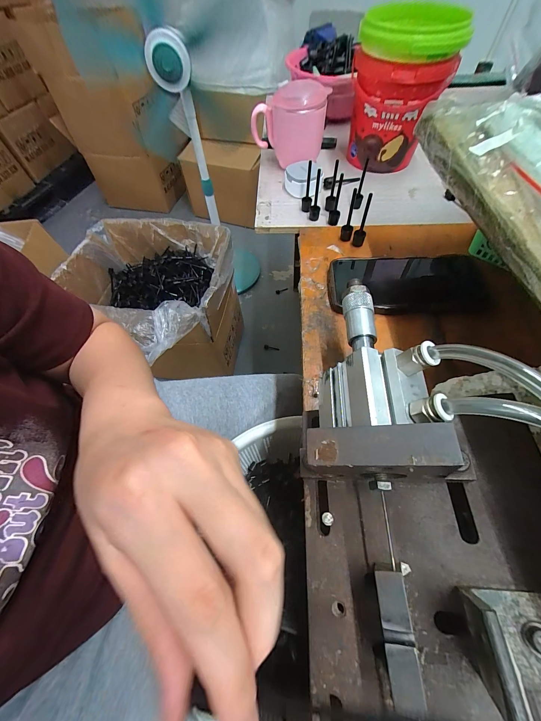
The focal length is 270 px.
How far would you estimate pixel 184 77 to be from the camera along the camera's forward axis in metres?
0.671

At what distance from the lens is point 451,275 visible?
0.378 meters

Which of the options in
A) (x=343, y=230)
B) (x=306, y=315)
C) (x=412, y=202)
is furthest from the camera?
(x=412, y=202)

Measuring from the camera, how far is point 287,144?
44.6cm

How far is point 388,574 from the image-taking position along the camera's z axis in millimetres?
138

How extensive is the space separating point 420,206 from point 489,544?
429 millimetres

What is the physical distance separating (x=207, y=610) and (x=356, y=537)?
0.419ft

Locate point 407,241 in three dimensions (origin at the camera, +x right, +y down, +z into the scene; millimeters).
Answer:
(178, -154, 350)

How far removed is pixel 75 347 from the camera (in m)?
0.244

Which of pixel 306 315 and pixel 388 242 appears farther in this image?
pixel 388 242

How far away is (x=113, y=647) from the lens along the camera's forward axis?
0.274 meters

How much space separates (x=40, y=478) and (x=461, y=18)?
0.640 meters

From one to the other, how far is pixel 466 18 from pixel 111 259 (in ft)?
3.155

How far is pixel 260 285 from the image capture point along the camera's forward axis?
1274 millimetres

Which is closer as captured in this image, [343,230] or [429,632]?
[429,632]

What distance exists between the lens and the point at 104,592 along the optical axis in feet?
0.883

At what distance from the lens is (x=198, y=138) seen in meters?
0.860

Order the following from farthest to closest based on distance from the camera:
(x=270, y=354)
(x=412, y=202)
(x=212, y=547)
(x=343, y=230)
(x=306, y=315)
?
1. (x=270, y=354)
2. (x=412, y=202)
3. (x=343, y=230)
4. (x=306, y=315)
5. (x=212, y=547)

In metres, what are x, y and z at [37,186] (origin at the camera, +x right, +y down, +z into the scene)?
(-1.471, -1.096, 1.697)

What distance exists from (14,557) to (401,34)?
2.062 ft

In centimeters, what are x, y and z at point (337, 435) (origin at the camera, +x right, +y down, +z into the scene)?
(3.5, 3.9, 14.1)

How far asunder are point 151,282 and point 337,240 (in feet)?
2.148

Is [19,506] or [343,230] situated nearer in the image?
[19,506]
